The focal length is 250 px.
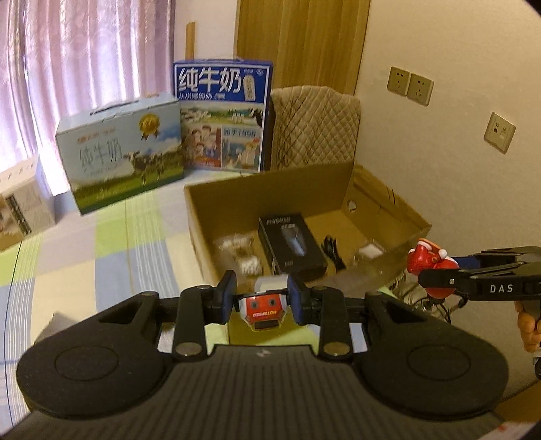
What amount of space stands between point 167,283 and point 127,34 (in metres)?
1.292

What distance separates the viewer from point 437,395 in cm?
3.6

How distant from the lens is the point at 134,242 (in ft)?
1.417

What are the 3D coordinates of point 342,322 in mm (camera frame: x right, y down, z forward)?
(26, 34, 75)

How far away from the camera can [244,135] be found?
0.581 m

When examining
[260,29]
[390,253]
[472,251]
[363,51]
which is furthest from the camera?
[363,51]

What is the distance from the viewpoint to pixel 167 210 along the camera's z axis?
1.677 feet

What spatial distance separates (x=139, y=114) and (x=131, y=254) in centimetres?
27.2

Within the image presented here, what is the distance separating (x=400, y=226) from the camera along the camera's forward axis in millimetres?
403

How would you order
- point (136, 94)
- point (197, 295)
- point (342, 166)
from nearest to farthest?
point (197, 295) < point (342, 166) < point (136, 94)

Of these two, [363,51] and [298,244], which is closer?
[298,244]

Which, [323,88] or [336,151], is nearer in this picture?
[323,88]

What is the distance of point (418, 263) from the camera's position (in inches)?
8.43

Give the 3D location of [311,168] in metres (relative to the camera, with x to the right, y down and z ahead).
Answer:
(0.084, -0.087, 0.441)

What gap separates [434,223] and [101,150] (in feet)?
3.189

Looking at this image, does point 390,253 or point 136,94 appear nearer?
point 390,253

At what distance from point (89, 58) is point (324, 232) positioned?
139.2 centimetres

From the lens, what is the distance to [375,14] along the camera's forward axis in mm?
620

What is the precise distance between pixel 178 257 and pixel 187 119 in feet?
1.092

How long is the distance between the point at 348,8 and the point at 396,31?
18.0 cm

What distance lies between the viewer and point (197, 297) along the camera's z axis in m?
0.094

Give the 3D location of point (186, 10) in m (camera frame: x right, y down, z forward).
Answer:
(-0.331, -0.881, 0.775)

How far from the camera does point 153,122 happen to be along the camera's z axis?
46.4 cm
